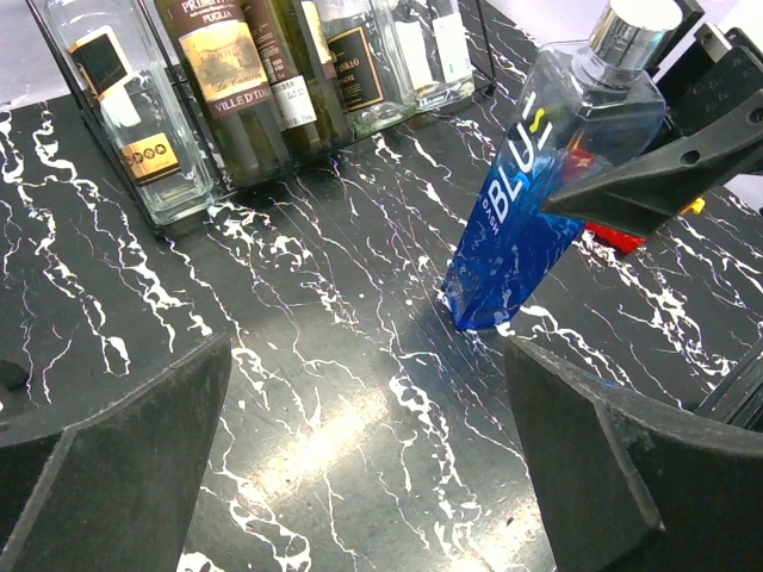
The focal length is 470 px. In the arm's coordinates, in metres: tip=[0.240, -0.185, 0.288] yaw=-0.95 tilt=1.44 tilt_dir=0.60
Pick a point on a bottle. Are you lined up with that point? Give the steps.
Bottle: pixel (107, 44)
Spot straight below the gripper: (315, 489)
Error right in the image ~ -0.203 m
Error up in the image ~ 0.309 m
Image right, in the arm's axes = (cos(yaw), sin(yaw)) = (cos(-0.95), sin(-0.95)) = (0.582, -0.813)
Image up, in the arm's axes = (-sin(yaw), cos(yaw)) = (0.813, 0.582)
Move = error right * image right + error up * image up = -0.203 * (0.582, -0.813) + 0.309 * (0.813, 0.582) = (0.133, 0.345) m
Target = tip + move = (0.240, -0.185) + (0.133, 0.345) = (0.373, 0.160) m
Distance to move = sqrt(0.133**2 + 0.345**2) = 0.370 m
Lined up (within 0.02 m)? 0.370 >= 0.02, so no
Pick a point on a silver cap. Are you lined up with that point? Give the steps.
Silver cap: pixel (632, 29)
Spot straight below the gripper: (315, 489)
Error right in the image ~ 0.117 m
Error up in the image ~ 0.155 m
Image right, in the arm's axes = (cos(yaw), sin(yaw)) = (cos(-0.95), sin(-0.95)) = (0.582, -0.813)
Image up, in the arm's axes = (-sin(yaw), cos(yaw)) = (0.813, 0.582)
Move = error right * image right + error up * image up = 0.117 * (0.582, -0.813) + 0.155 * (0.813, 0.582) = (0.194, -0.005) m
Target = tip + move = (0.240, -0.185) + (0.194, -0.005) = (0.434, -0.190) m
Distance to move = sqrt(0.194**2 + (-0.005)**2) = 0.194 m
Lined up (within 0.02 m)? 0.194 >= 0.02, so no
